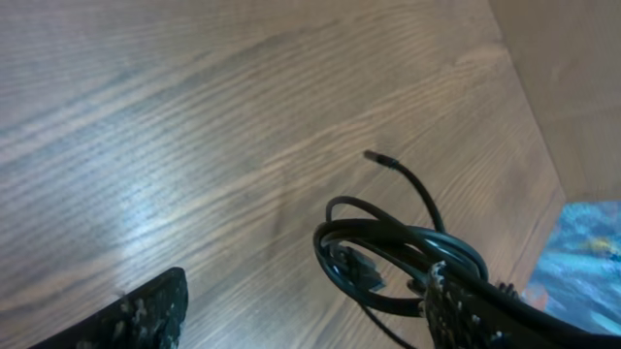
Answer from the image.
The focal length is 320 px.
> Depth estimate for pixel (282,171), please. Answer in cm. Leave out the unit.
32.8
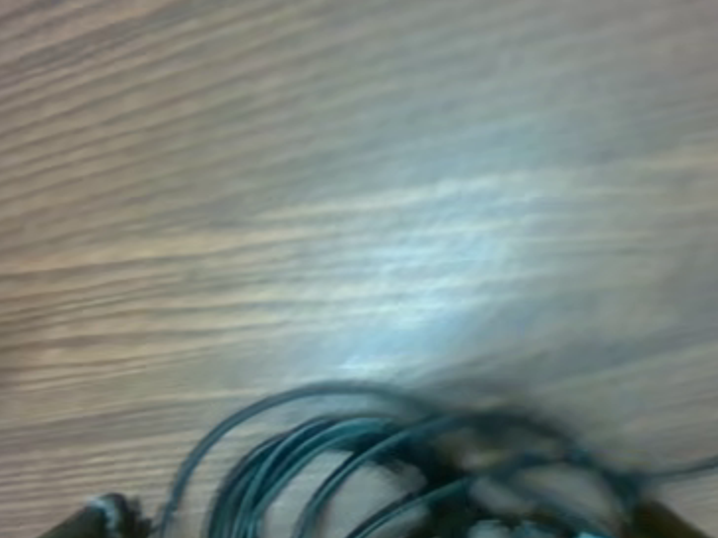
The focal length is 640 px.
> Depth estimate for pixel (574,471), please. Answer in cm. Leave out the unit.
24.3
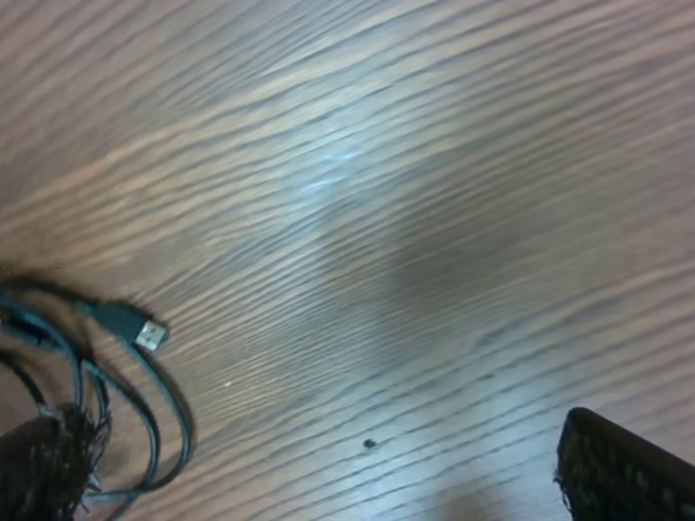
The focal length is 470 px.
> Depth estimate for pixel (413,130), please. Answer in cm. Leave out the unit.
22.9
